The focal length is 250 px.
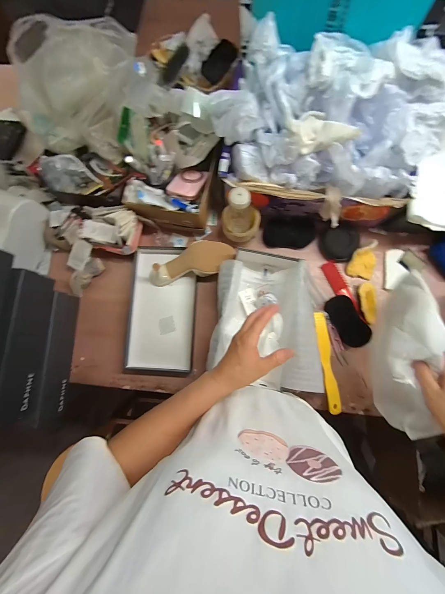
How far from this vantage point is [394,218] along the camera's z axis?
0.606 meters

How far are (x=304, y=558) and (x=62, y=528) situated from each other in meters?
0.191

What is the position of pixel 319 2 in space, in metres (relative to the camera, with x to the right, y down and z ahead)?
(0.173, -0.523, 0.453)

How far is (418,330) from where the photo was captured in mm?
442

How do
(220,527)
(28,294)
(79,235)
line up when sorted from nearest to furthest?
(220,527) → (28,294) → (79,235)

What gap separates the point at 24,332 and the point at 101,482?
0.386m

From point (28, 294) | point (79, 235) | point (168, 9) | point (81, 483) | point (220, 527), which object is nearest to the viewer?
point (220, 527)

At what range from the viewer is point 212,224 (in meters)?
0.684

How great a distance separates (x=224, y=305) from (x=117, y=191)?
1.185ft

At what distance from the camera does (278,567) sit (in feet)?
0.590

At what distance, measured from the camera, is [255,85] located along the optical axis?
538mm

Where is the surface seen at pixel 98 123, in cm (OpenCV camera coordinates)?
(-28.0, -39.3, 57.6)

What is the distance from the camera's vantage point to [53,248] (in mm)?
706

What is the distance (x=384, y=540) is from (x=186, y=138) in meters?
0.767

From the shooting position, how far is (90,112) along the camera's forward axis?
568 millimetres

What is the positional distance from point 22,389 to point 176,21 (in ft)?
3.358

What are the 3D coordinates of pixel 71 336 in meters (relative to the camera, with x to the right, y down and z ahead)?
(-0.384, 0.099, 0.646)

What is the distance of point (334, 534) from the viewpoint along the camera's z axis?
204mm

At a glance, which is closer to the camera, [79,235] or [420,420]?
[420,420]

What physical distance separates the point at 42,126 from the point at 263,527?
0.818 meters

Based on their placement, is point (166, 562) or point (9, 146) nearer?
point (166, 562)

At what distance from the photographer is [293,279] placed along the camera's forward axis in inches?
22.57

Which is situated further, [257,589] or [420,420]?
[420,420]
